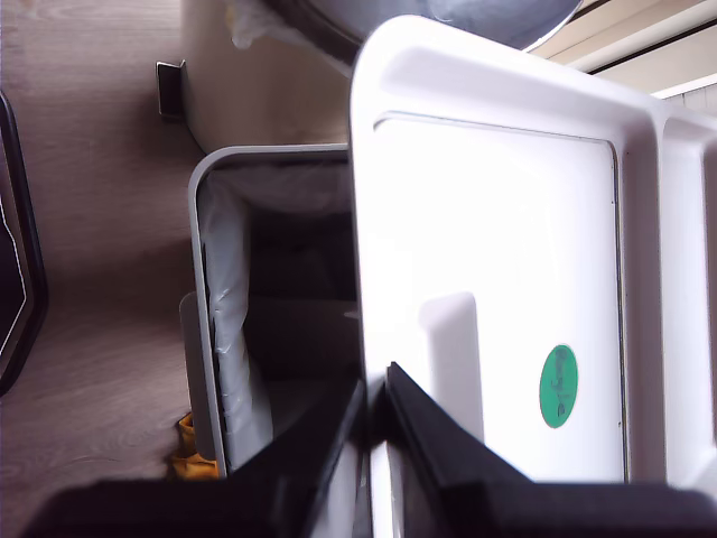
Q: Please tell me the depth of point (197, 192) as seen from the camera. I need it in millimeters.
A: Depth: 247 millimeters.
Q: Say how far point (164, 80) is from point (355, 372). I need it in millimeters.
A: It comes to 855 millimeters.
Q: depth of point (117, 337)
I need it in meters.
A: Close to 0.847 meters.
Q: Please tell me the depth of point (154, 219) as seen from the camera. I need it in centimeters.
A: 86.6 centimeters from the camera.
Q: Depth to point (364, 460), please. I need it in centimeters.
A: Estimated at 11.8 centimeters.
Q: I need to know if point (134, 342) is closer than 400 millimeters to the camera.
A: Nope
